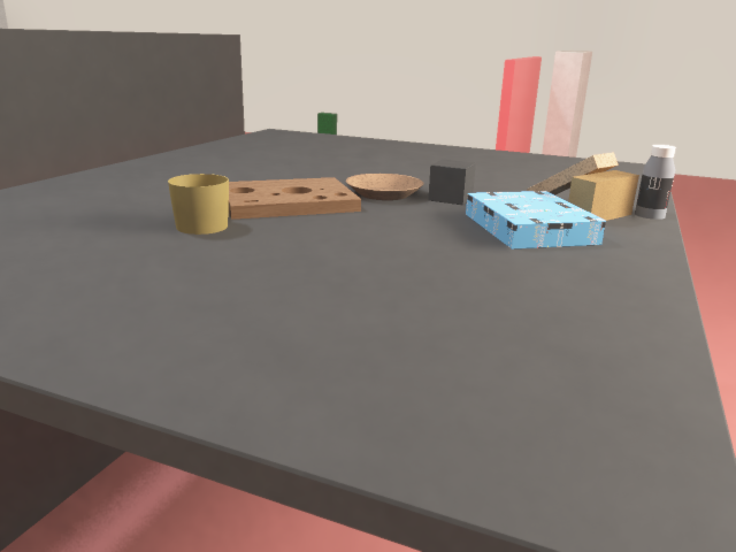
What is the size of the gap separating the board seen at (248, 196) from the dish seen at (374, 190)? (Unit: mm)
6
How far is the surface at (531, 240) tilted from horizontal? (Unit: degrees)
90
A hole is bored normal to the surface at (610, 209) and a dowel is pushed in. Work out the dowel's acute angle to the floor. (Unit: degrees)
0
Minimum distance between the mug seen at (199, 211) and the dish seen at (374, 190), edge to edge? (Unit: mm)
205
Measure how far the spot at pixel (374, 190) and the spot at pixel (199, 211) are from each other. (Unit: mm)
279
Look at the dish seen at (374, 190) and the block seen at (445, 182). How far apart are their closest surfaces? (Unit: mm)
12
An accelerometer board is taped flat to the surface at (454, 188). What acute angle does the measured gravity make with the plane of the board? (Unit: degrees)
0
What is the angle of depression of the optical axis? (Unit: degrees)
22
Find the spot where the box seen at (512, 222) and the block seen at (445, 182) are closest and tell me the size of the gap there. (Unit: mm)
51
